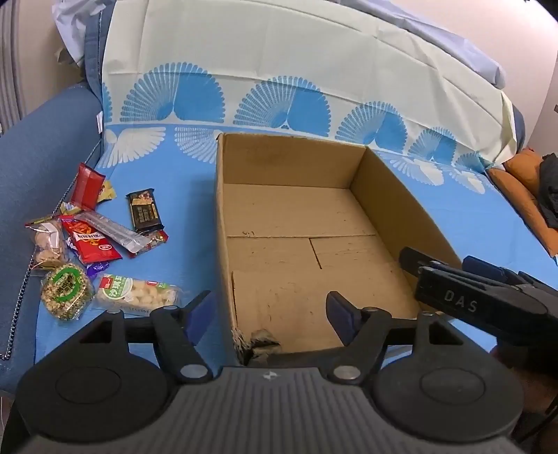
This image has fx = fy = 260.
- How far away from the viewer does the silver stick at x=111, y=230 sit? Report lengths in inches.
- 13.8 inches.
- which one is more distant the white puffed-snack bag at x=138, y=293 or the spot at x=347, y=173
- The spot at x=347, y=173.
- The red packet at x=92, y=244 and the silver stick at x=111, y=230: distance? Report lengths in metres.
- 0.041 metres.
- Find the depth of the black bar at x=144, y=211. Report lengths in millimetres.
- 399 millimetres.
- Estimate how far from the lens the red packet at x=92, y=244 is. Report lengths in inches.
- 12.6 inches.
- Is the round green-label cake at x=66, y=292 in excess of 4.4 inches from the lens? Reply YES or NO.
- YES.
